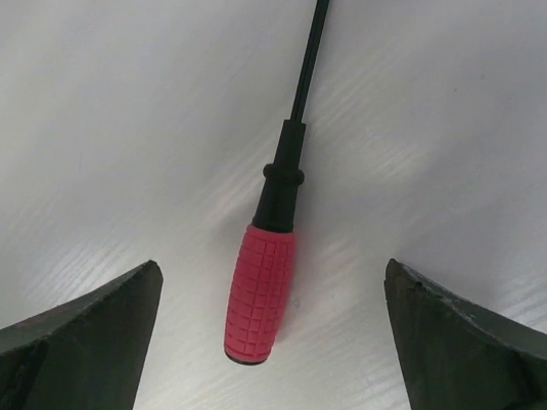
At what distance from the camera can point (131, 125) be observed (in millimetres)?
184

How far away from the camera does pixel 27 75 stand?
0.673ft

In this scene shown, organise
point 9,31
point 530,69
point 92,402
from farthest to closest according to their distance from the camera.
point 9,31 → point 530,69 → point 92,402

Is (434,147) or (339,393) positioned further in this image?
(339,393)

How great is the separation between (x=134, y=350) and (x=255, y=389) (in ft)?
0.25

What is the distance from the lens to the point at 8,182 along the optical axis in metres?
0.22

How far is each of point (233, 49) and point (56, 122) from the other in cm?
10.2

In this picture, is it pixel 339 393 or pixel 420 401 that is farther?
pixel 339 393

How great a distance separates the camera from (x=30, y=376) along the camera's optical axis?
7.1 cm

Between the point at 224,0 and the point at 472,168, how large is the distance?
0.11 meters

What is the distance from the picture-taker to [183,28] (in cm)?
16.9

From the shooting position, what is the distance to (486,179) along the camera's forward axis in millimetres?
132

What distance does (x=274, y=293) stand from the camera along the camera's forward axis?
0.15 meters

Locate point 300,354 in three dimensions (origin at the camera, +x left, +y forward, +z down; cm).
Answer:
(-1.1, 16.6, 6.3)

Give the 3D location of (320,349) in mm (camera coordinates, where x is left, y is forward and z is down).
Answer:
(-19, 163, 59)

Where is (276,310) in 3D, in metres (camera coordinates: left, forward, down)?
(-0.001, 0.153, 0.040)

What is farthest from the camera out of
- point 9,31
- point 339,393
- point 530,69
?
point 9,31

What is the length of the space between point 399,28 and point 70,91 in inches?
6.03

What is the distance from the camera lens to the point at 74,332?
0.09 m

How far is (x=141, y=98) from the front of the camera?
181 mm

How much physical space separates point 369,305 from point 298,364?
0.138 ft

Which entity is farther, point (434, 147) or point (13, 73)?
point (13, 73)

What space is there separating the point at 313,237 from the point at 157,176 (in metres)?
0.08
